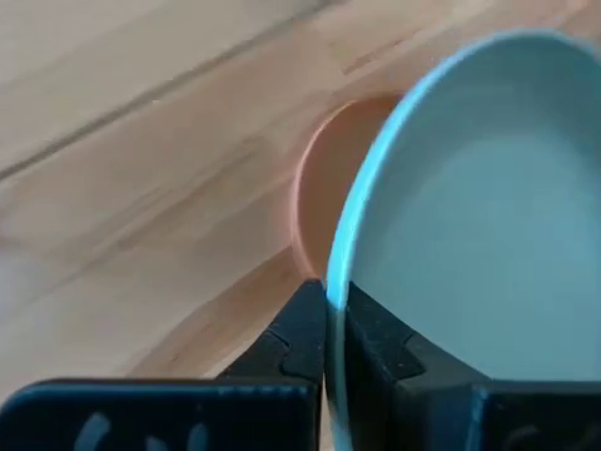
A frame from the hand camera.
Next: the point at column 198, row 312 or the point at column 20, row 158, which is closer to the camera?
The point at column 20, row 158.
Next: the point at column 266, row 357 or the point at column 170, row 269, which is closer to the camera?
The point at column 266, row 357.
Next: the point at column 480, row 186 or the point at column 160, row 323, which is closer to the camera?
The point at column 480, row 186.
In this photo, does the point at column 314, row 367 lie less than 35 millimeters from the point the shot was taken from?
Nope.
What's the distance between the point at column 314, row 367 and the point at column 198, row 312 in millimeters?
245 millimeters.
